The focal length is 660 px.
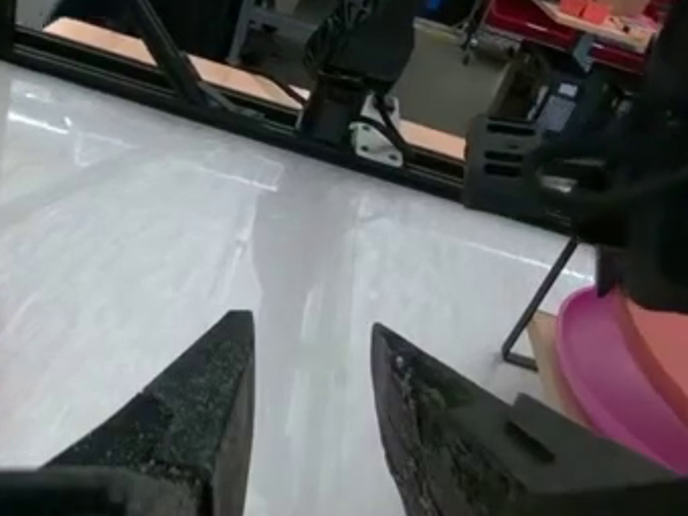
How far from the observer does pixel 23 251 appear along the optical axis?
41.2 centimetres

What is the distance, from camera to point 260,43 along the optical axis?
2827 millimetres

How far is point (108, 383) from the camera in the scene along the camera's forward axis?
1.169ft

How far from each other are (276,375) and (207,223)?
155 millimetres

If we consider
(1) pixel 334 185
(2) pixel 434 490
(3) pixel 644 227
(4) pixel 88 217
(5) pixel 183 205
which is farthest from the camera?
(1) pixel 334 185

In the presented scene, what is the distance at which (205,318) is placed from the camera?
16.69 inches

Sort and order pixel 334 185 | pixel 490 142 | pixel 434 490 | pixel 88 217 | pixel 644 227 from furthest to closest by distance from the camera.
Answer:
pixel 334 185, pixel 88 217, pixel 490 142, pixel 644 227, pixel 434 490

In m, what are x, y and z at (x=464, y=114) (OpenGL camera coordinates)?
(0.527, 0.651, -3.043)

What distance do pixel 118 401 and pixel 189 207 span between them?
20.5cm

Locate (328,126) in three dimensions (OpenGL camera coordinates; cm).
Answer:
(-1.7, 13.2, -65.5)

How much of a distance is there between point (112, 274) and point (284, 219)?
0.554 feet

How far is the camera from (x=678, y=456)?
1.203 feet

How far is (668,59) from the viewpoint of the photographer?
0.26 metres

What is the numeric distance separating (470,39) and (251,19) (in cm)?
142.2

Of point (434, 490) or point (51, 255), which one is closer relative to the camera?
point (434, 490)

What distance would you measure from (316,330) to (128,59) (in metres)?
0.40

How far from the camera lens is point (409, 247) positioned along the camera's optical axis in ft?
1.90

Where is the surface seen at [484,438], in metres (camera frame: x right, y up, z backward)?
(0.014, -0.018, -0.069)

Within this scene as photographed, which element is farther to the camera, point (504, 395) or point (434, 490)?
point (504, 395)

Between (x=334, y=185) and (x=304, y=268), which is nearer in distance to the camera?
(x=304, y=268)

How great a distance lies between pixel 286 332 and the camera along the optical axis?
0.44m

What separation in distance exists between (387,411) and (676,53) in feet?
0.71

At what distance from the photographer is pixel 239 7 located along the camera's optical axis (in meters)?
2.66
